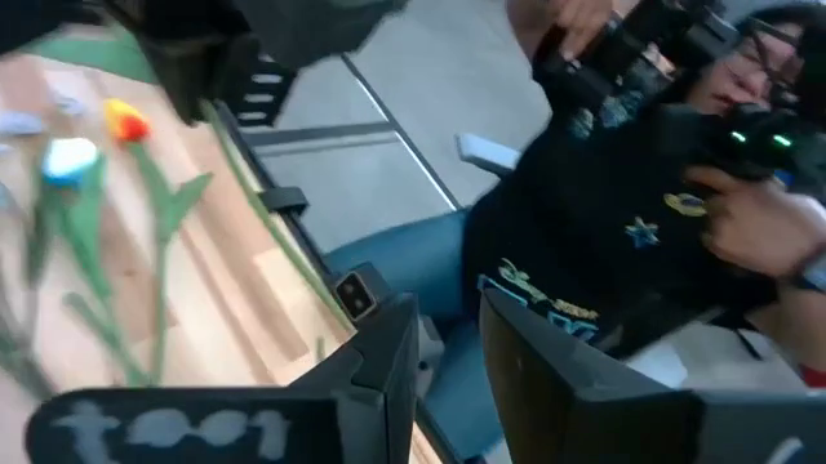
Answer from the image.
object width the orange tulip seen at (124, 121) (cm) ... 3.4
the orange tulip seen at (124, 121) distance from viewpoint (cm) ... 41.3
